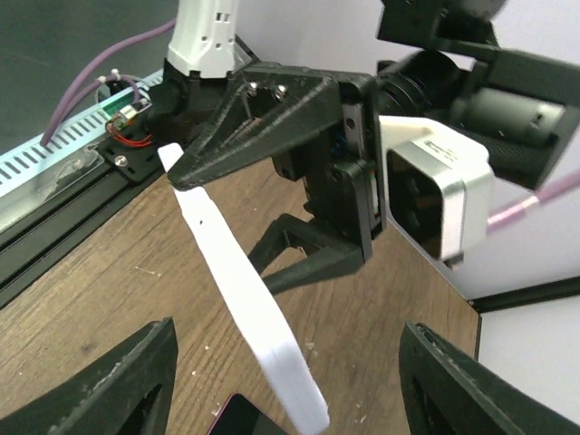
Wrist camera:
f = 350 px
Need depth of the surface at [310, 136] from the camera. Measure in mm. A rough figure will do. 157 mm.
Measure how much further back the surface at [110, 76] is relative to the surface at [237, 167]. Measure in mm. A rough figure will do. 353 mm.
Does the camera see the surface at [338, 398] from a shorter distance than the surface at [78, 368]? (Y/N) N.
